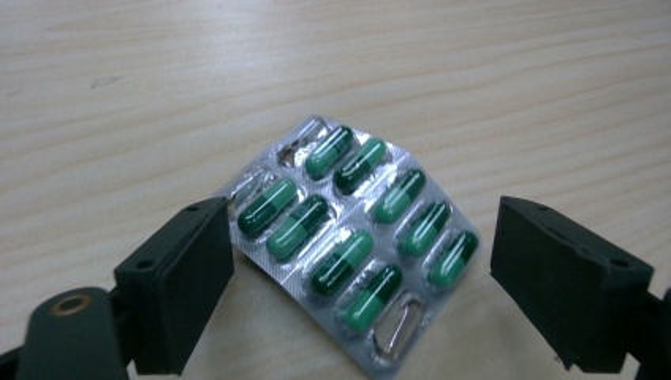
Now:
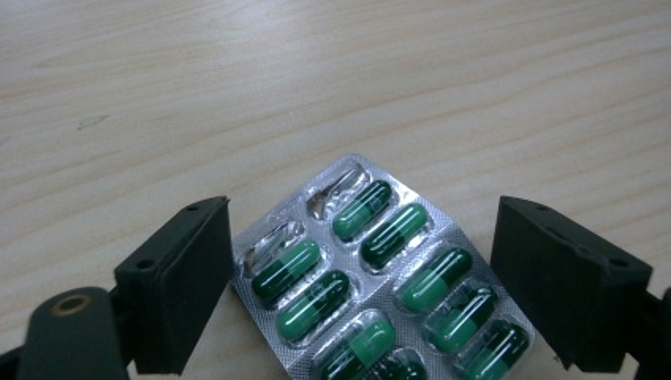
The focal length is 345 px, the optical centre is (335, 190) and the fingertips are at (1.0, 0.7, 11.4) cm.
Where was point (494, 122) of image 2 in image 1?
[476, 102]
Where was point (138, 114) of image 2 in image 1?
[151, 78]
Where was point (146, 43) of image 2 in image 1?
[158, 17]
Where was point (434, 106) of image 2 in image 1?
[423, 86]
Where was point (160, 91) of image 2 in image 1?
[172, 58]
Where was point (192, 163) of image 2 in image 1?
[203, 122]
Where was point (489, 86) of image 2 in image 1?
[471, 73]
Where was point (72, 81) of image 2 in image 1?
[84, 45]
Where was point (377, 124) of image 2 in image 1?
[374, 97]
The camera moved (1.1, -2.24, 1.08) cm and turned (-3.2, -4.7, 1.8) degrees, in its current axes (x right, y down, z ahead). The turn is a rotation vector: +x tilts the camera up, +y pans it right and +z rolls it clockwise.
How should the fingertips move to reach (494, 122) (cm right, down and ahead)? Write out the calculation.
Match in image 1: (476, 102)
Lens distortion: small
Without the rotation = (476, 102) rotated by (3.2, 4.7, -1.8) degrees = (510, 72)
Shift in y = 72 - 122 = -50 px
Pixels from centre = 72 - 190 = -118 px
Depth = (focal length · move down - pixels from centre · move ahead) / shift = (345 · (-2.24) - (-118) · 1.08) / (-50) = (-772.8 - (-127.44)) / (-50) = -645.36 / (-50) = 12.9 cm
Right of the camera = (x - centre x) · depth / focal length = (494 - 335) · 12.9 / 345 = 5.9 cm
Down from the camera = (y - centre y) · depth / focal length = (122 - 190) · 12.9 / 345 = -2.5 cm
Offset = (right, down, depth) - fingertips = (5.9, -2.5, 12.9) - (1.0, 0.7, 11.4) = (4.9, -3.2, 1.5) cm
Between the fingers? no
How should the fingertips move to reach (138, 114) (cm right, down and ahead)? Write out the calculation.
Match in image 1: (151, 78)
Lens distortion: small
Without the rotation = (151, 78) rotated by (3.2, 4.7, -1.8) degrees = (179, 67)
Shift in y = 67 - 114 = -47 px
Pixels from centre = 67 - 190 = -123 px
Depth = (focal length · move down - pixels from centre · move ahead) / shift = (345 · (-2.24) - (-123) · 1.08) / (-47) = (-772.8 - (-132.84)) / (-47) = -639.96 / (-47) = 13.6 cm
Right of the camera = (x - centre x) · depth / focal length = (138 - 335) · 13.6 / 345 = -7.8 cm
Down from the camera = (y - centre y) · depth / focal length = (114 - 190) · 13.6 / 345 = -3.0 cm
Offset = (right, down, depth) - fingertips = (-7.8, -3.0, 13.6) - (1.0, 0.7, 11.4) = (-8.8, -3.7, 2.2) cm
Between the fingers? no
